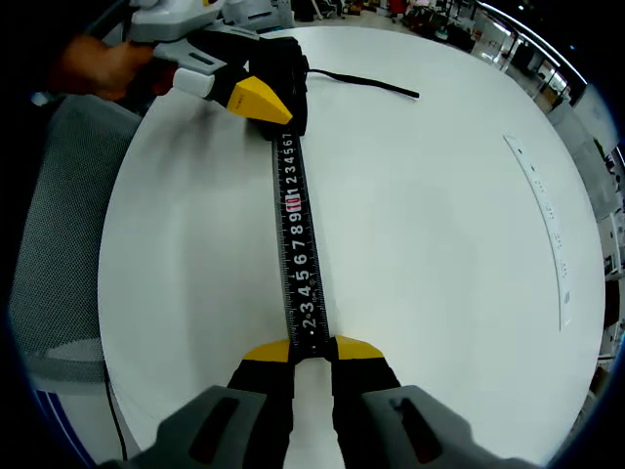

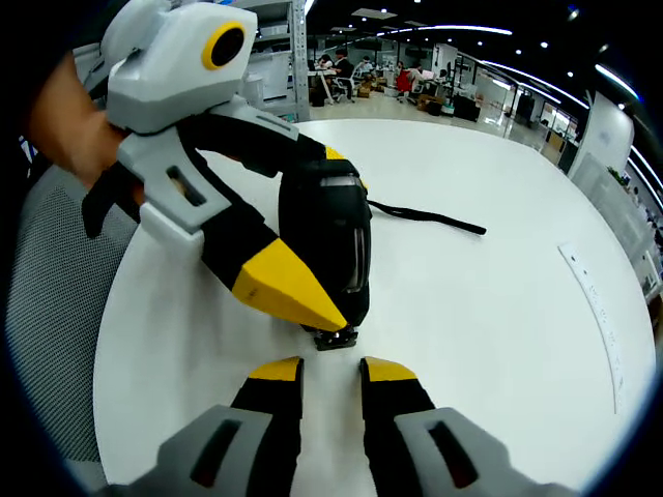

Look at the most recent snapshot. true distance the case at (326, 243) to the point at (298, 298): 2.8 cm
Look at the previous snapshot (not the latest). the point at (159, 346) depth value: 12.1 cm
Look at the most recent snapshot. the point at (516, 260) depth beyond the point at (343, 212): 7.9 cm
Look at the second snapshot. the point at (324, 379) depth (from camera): 11.3 cm
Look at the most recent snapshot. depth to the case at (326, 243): 8.9 cm
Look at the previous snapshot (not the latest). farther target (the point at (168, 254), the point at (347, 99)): the point at (347, 99)
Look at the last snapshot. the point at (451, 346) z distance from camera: 12.1 cm
